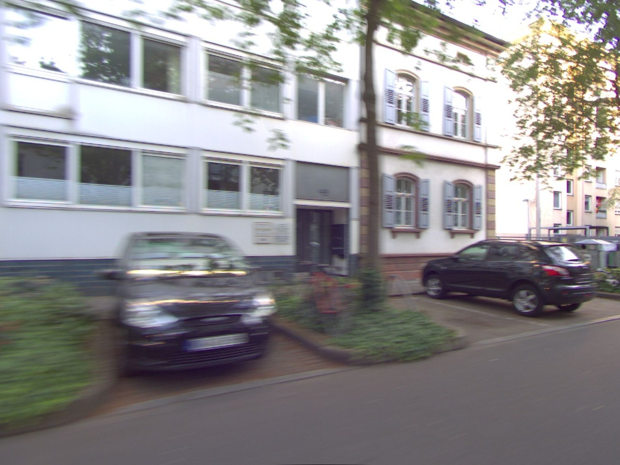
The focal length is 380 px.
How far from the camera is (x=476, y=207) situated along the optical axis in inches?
616

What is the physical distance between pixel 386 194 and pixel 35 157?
1161 cm

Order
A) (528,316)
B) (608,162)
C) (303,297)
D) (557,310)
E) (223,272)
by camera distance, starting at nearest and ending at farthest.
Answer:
(223,272) → (303,297) → (528,316) → (557,310) → (608,162)

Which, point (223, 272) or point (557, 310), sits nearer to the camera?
point (223, 272)

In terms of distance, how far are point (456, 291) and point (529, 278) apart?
2.79 meters

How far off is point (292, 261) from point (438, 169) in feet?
23.1

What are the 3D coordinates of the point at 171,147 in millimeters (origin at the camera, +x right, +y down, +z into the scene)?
(-3600, -2126, 10132)

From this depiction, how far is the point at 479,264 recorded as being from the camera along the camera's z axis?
356 inches

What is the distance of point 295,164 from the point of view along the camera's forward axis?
468 inches

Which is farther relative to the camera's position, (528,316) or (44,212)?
(44,212)

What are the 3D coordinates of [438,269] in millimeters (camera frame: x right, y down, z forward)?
(3459, 947, 10101)

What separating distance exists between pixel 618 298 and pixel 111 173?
15.9 meters

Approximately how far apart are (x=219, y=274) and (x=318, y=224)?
8.52 meters

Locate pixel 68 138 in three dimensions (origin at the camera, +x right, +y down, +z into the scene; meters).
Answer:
(-5.58, -2.07, 9.07)

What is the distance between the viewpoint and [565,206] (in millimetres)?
34796

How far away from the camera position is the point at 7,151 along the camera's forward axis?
8.59 metres

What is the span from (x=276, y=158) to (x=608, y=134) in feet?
37.9

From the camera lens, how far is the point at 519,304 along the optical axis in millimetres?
8130

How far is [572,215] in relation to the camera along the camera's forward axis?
3512 centimetres

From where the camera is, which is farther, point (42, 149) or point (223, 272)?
point (42, 149)

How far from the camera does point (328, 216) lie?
44.7 feet

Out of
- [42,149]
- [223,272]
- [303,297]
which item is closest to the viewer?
[223,272]

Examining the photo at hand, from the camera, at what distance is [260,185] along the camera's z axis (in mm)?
13421
